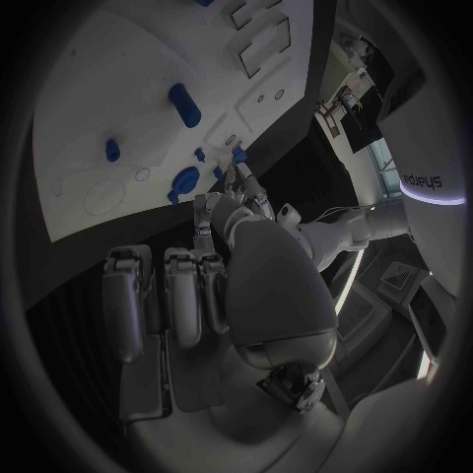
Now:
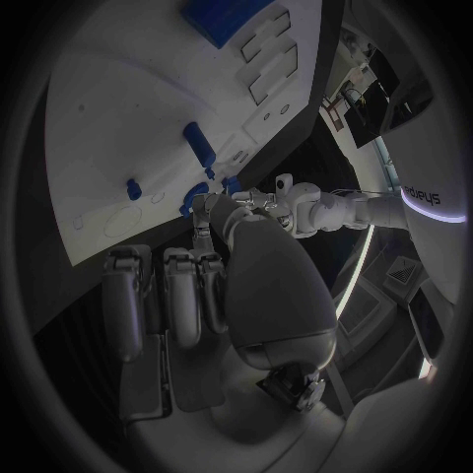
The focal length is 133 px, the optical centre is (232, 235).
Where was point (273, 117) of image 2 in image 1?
[267, 101]
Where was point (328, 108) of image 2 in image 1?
[325, 115]
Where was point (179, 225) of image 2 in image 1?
[170, 217]
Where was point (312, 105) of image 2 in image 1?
[308, 99]
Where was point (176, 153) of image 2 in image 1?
[162, 117]
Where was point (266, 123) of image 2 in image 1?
[260, 107]
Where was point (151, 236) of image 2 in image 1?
[137, 224]
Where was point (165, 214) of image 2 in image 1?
[151, 198]
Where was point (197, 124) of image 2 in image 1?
[184, 87]
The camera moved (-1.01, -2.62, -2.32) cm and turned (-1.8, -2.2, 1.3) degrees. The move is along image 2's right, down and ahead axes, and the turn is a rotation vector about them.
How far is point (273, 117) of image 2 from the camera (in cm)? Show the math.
In image 1: (267, 101)
Lens distortion: too large to triangulate
Estimated depth ~ 21.2 cm
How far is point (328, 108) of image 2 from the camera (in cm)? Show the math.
In image 1: (325, 115)
Lens distortion: too large to triangulate
Estimated depth ~ 182.6 cm
